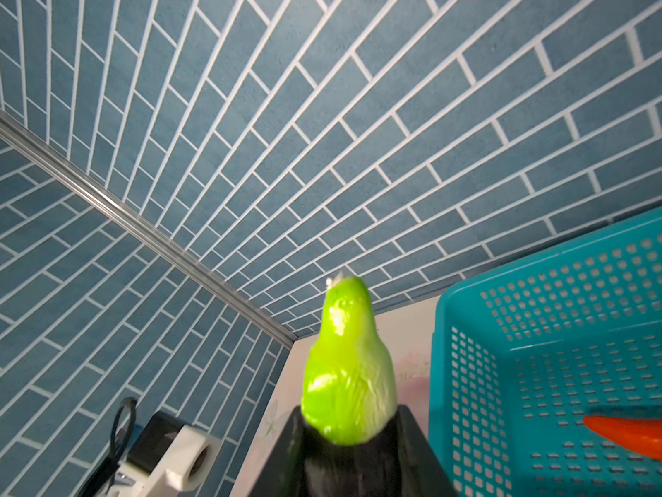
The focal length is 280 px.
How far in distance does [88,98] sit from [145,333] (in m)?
0.443

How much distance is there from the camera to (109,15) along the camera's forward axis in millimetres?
421

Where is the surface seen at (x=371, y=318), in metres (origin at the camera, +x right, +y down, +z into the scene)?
(0.013, 0.020, 0.084)

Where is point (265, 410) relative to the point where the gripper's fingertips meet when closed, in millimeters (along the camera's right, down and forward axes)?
(-181, 358, 666)

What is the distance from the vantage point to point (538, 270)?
29.0 centimetres

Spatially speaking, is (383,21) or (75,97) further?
(75,97)

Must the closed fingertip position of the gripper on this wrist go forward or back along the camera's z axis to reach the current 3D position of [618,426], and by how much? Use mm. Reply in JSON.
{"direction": "forward", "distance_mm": 127}

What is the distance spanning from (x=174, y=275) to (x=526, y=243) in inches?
30.60

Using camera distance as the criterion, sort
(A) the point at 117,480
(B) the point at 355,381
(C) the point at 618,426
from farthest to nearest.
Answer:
(C) the point at 618,426 → (A) the point at 117,480 → (B) the point at 355,381

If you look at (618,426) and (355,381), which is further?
(618,426)

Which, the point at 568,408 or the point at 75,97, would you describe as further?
the point at 75,97

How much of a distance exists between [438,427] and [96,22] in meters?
0.656

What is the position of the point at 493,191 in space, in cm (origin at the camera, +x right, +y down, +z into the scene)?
(23.7, -7.6, 39.3)

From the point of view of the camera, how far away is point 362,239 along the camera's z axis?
528mm

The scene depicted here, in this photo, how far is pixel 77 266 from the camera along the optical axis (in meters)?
0.623

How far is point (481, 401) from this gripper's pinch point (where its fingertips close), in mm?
277

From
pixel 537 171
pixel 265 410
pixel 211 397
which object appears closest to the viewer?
pixel 537 171

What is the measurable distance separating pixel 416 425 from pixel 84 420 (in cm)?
71.6

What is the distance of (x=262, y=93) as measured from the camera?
16.38 inches

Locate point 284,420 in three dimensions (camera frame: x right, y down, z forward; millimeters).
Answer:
(-100, 360, 618)

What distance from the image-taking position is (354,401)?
7.2 cm

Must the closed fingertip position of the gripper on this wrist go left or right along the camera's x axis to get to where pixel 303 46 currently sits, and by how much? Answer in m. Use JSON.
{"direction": "left", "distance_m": 0.038}

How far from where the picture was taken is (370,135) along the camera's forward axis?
0.402 meters

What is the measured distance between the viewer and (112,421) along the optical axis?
0.565 meters

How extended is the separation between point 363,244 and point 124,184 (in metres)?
0.547

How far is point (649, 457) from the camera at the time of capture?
7.99 inches

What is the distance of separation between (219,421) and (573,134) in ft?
2.761
